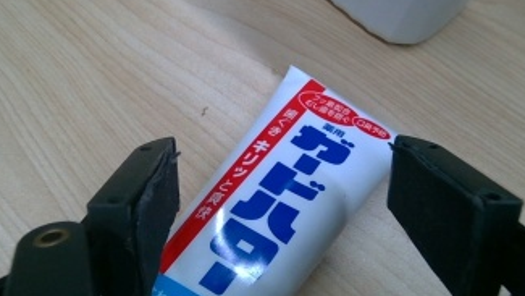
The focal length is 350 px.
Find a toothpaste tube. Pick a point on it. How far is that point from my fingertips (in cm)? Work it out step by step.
Where the fingertips would meet: at (282, 154), depth ≈ 11.2 cm
Toothpaste tube: at (254, 233), depth ≈ 10.7 cm
Forward = object depth - fingertip depth = 10.7 - 11.2 = -0.5 cm
Right of the fingertips ≈ -0.9 cm
Down from the fingertips ≈ 2.4 cm
Straight-line distance = √(forward² + right² + down²) = √((-0.5)² + (-0.9)² + 2.4²) = 2.6 cm
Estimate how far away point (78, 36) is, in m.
0.167
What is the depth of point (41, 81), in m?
0.157
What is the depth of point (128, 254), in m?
0.066
